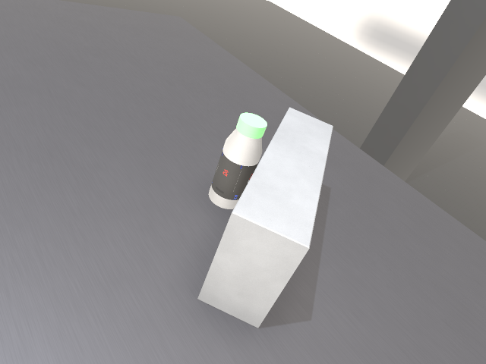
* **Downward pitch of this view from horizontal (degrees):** 35 degrees
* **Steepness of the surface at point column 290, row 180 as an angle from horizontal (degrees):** 0 degrees
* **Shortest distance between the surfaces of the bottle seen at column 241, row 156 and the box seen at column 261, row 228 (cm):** 0.5 cm
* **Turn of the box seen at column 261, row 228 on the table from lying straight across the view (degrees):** 72 degrees
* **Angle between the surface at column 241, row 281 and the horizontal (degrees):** 90 degrees
